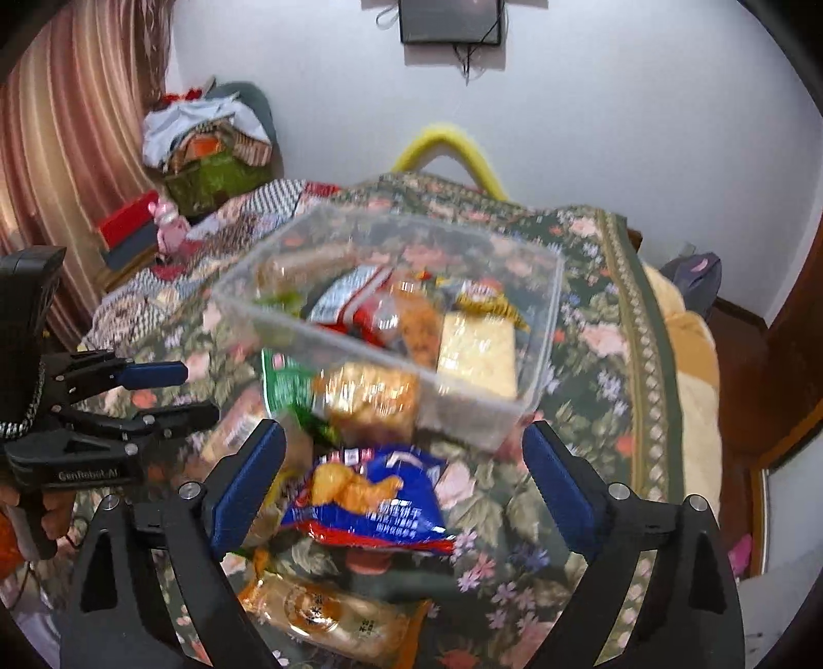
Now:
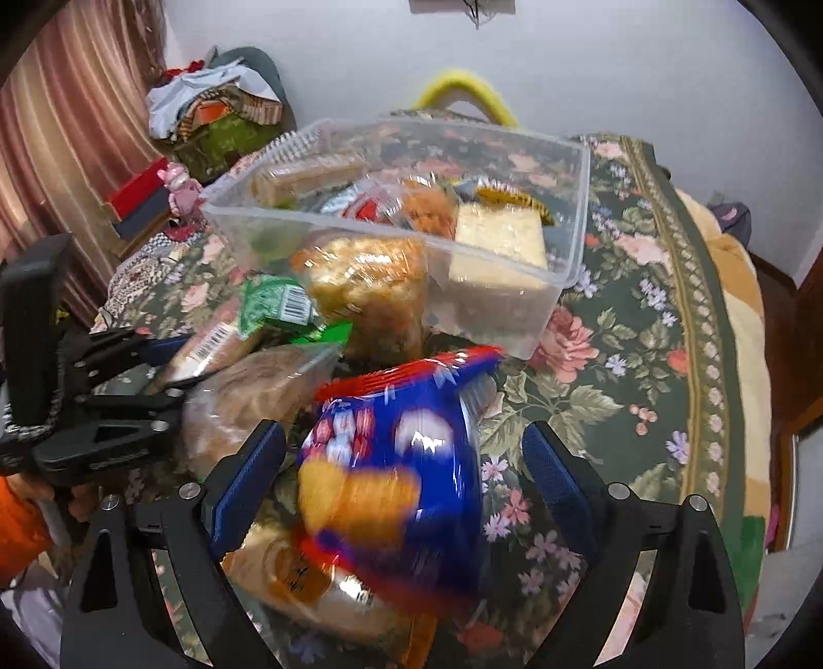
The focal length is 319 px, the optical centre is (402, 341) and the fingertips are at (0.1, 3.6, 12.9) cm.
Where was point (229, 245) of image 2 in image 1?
[228, 317]
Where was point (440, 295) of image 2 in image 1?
[425, 401]
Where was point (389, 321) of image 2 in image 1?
[388, 436]
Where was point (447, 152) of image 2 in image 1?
[433, 234]
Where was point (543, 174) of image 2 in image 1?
[519, 259]
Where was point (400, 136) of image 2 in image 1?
[390, 215]
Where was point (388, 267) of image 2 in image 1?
[391, 400]
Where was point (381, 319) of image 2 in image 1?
[382, 434]
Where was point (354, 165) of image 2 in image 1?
[348, 256]
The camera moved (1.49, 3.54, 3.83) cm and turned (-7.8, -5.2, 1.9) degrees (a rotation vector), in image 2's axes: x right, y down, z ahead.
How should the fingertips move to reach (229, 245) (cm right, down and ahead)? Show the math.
In image 1: (228, 317)
Lens distortion: too large to triangulate
Depth by eye: about 23.0 cm
Right of the camera: about -14.5 cm
Down from the camera: about -8.1 cm
From the fingertips = (right, down, depth) - fingertips = (-14.5, -8.1, 23.0) - (0.1, 3.6, 12.9) = (-14.6, -11.7, 10.1) cm
Would closing now pinch that exact spot? no
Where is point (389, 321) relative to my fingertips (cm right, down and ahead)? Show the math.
In image 1: (388, 436)
Lens distortion: small
With the camera's turn undone = (388, 436) rotated by (7.8, 5.2, -1.9) degrees = (419, 390)
Parallax in y = 390 - 321 = 69 px
Pixels from centre = 390 - 341 = 49 px
Depth = (focal length * move down - pixels from centre * move ahead) / parallax = (319 * 3.54 - 49 * 3.83) / 69 = (1129.26 - 187.67) / 69 = 941.59 / 69 = 13.6 cm
Right of the camera = (x - centre x) * depth / focal length = (389 - 402) * 13.6 / 319 = -0.6 cm
Down from the camera = (y - centre y) * depth / focal length = (321 - 341) * 13.6 / 319 = -0.9 cm
From the fingertips = (right, down, depth) - fingertips = (-0.6, -0.9, 13.6) - (0.1, 3.6, 12.9) = (-0.7, -4.5, 0.7) cm
Would closing now pinch that exact spot? no
